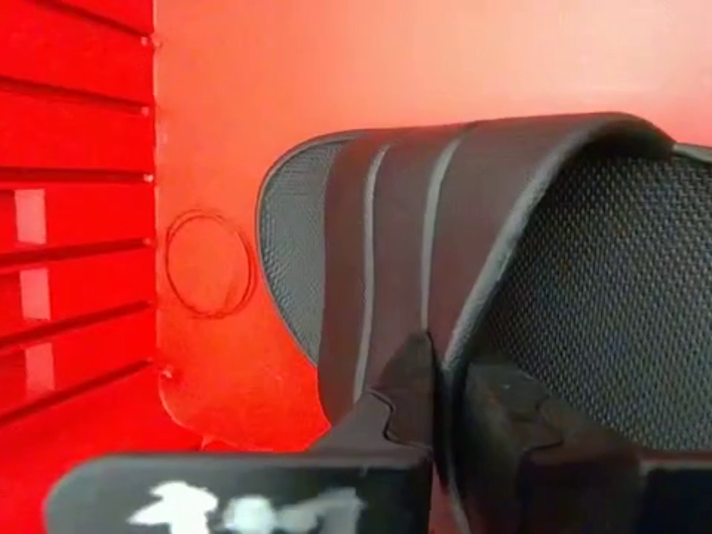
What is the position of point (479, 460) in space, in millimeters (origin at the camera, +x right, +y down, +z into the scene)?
(20, 31, 75)

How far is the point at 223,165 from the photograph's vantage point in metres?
0.221

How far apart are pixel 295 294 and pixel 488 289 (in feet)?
0.438

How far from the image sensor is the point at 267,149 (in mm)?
209

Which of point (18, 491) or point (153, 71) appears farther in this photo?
point (153, 71)

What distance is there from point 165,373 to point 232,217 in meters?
0.092

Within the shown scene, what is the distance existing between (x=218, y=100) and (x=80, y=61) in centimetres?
5.2

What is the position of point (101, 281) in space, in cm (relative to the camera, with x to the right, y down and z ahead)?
(-10.9, 0.6, 21.6)

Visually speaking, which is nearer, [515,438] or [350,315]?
[515,438]

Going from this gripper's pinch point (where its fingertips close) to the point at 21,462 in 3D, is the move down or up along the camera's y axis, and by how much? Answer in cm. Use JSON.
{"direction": "down", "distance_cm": 5.4}

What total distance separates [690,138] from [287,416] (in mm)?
198

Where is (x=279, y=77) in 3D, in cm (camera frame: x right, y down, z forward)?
(-3.1, -7.8, 20.1)

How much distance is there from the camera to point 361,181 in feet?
0.516

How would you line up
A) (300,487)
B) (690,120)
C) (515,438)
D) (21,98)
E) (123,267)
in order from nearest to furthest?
(300,487), (515,438), (690,120), (21,98), (123,267)

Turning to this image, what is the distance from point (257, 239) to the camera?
0.215m

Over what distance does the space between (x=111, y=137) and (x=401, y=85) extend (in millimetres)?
125

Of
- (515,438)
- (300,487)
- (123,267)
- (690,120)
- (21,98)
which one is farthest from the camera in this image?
(123,267)

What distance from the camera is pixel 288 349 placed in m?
0.226

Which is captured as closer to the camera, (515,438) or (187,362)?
(515,438)

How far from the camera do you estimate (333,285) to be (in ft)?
0.583

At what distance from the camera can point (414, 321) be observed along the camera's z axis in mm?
113

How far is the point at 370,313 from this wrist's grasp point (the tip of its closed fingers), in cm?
3.8

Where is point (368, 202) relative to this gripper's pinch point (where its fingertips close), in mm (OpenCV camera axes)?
(-15, -39, 41)

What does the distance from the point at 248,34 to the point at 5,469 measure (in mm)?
191

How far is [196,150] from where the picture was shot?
22.6cm

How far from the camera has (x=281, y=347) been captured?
228 millimetres

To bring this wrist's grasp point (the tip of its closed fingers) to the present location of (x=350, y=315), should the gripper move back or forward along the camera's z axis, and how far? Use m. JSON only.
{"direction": "forward", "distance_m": 0.050}
